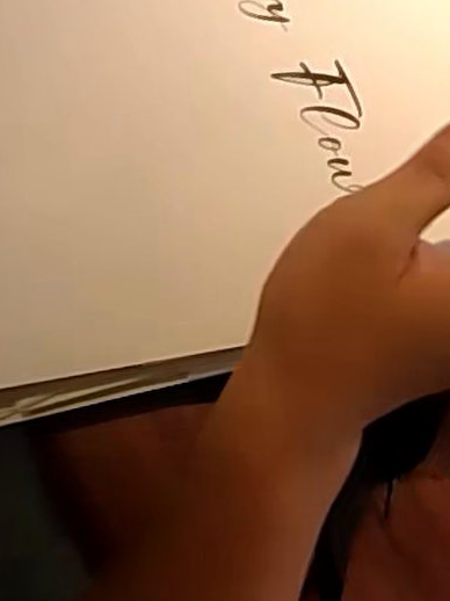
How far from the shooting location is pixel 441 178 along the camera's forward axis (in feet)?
0.948

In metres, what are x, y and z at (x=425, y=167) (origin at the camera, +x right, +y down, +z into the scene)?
(0.069, -0.047, 0.291)

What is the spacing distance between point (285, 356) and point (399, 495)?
0.157 metres

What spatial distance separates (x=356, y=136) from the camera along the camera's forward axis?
391 mm

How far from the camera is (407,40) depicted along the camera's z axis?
40.1 cm

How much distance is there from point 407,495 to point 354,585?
0.165 ft

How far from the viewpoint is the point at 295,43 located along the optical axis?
0.396 meters

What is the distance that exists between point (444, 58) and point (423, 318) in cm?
17.1

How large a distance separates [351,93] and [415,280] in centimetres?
14.1

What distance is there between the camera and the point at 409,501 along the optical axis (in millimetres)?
430

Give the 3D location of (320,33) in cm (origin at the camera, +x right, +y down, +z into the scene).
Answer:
(4.6, -13.1, 39.8)

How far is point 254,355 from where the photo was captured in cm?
31.6

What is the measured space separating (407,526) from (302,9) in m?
0.258

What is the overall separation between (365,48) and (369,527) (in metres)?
0.235

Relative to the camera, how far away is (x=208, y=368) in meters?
0.389

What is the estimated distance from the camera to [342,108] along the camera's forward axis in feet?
1.290

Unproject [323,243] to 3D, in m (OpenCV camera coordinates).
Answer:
(0.034, -0.021, 0.299)

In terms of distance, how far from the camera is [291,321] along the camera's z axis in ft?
0.999
